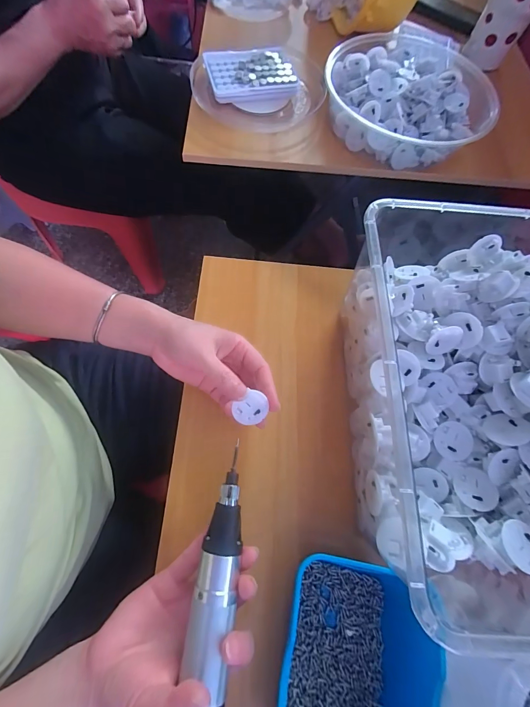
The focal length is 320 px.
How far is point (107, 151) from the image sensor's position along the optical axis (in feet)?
1.785

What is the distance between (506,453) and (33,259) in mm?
466

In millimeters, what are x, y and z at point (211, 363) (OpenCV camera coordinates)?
(-48, 6, 282)

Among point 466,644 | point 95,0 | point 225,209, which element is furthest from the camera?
point 225,209

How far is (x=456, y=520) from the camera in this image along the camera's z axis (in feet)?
0.972

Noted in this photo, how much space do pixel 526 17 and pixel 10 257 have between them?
36.61 inches

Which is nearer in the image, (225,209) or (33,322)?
(33,322)

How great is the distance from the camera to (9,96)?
1.488ft

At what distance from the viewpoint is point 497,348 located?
0.300 m

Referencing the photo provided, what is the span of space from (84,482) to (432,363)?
0.361 m

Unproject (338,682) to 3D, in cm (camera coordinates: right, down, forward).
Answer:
(5.7, 25.9, 28.4)

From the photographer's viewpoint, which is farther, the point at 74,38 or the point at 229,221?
the point at 229,221

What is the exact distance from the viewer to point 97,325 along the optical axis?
0.304m

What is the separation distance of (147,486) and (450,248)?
47.7 cm

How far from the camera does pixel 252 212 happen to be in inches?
26.32

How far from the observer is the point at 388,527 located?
0.885 ft

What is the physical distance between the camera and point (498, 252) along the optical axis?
313 mm

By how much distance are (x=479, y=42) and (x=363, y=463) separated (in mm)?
825

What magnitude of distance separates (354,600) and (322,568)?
0.123 ft

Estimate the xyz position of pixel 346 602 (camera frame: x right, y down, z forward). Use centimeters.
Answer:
(7.0, 21.3, 30.4)

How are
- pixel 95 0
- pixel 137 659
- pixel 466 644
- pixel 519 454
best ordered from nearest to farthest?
pixel 466 644, pixel 137 659, pixel 519 454, pixel 95 0

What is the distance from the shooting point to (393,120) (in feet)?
1.405

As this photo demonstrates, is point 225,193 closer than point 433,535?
No
